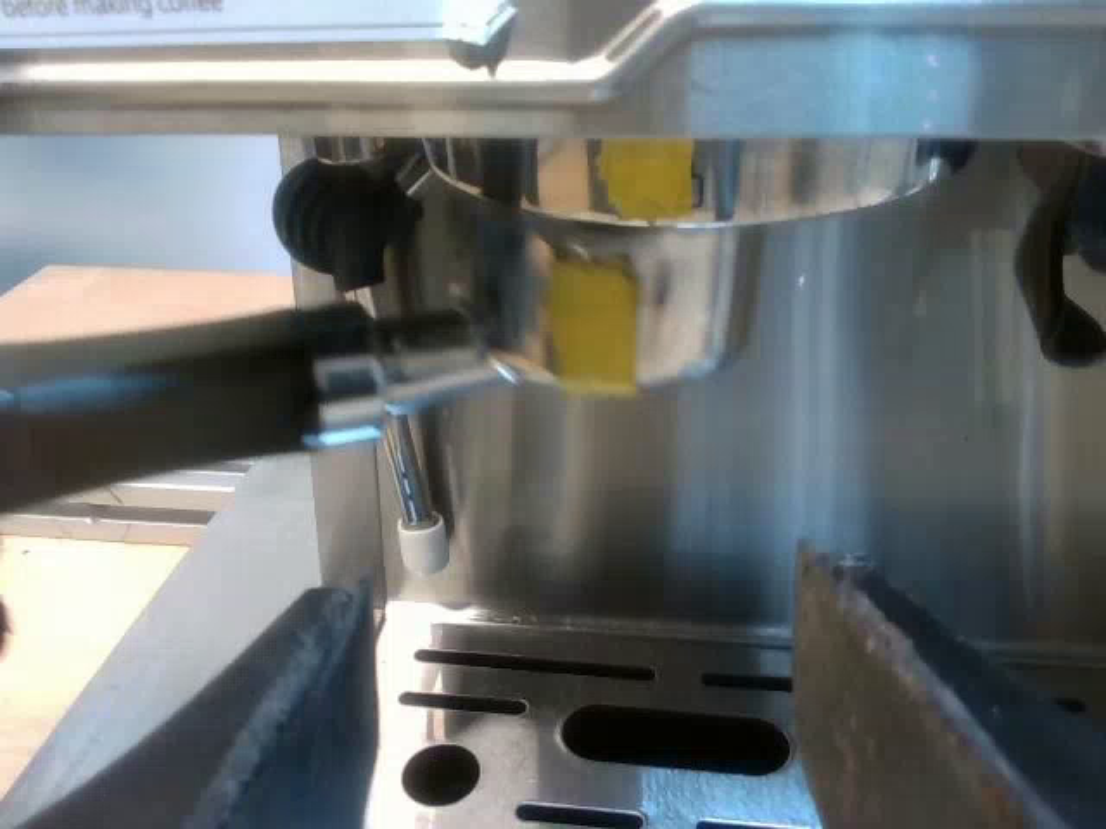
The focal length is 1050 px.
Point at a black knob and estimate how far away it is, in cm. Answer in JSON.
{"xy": [337, 218], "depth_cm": 24.1}
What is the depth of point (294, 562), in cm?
34.0
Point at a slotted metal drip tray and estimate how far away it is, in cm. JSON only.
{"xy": [519, 691], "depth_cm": 28.0}
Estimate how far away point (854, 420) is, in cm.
26.3
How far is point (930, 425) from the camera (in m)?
0.262
